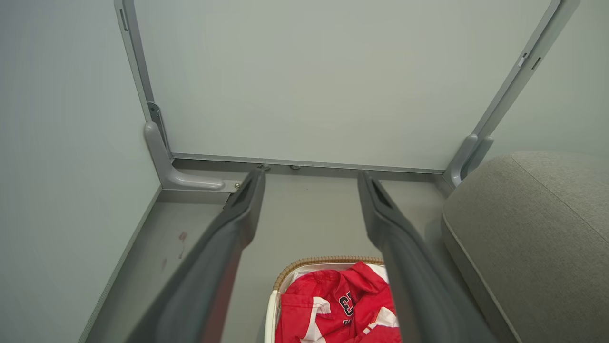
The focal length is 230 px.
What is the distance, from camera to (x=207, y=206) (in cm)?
65.4

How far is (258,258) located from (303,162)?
12.79 inches

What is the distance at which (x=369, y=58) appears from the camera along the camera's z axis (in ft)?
1.883

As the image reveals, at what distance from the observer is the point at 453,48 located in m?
0.578

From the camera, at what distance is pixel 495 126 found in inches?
29.15

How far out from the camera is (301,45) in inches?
21.15

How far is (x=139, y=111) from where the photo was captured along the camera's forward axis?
1.495ft

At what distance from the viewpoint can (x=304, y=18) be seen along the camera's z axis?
0.503 m

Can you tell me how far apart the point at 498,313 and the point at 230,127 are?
2.444 feet

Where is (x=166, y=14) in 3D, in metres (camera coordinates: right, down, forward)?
(-0.291, -0.311, 0.468)

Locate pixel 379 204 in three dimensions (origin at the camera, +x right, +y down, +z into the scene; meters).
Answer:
(0.026, 0.015, 0.081)

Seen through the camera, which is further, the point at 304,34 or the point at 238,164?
the point at 238,164

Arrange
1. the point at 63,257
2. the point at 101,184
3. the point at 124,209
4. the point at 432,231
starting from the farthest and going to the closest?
1. the point at 432,231
2. the point at 124,209
3. the point at 101,184
4. the point at 63,257

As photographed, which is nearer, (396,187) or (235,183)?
(235,183)

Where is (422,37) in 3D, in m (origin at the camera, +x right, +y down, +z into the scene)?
(0.286, -0.306, 0.555)

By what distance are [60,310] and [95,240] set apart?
0.103m

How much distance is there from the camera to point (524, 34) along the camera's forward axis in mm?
571

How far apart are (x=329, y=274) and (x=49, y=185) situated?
412 mm

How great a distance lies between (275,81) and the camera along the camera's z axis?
583mm

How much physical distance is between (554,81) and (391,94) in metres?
0.522

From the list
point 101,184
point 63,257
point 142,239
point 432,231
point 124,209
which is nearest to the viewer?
point 63,257

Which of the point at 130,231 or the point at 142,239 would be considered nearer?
the point at 130,231

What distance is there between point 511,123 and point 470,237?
1.601 feet
